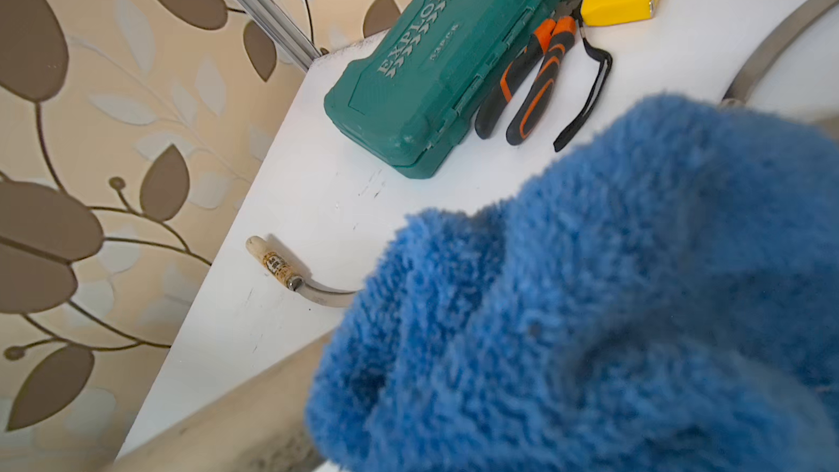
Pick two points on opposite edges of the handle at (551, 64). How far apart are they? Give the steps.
Actual size ≈ 12.1 cm
Opposite edges: (514, 145), (573, 19)
Size in the image = √((573 − 514)² + (145 − 19)²) = 139 px
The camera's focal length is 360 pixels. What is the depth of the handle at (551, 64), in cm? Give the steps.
Depth = focal length × actual size ÷ size in the image = 360 × 12.1 ÷ 139 = 31.3 cm
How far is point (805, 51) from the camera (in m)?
0.22
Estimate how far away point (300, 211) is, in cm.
48.2
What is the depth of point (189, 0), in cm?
55.6
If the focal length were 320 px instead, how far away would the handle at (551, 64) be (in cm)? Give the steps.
Depth = focal length × actual size ÷ size in the image = 320 × 12.1 ÷ 139 = 27.9 cm
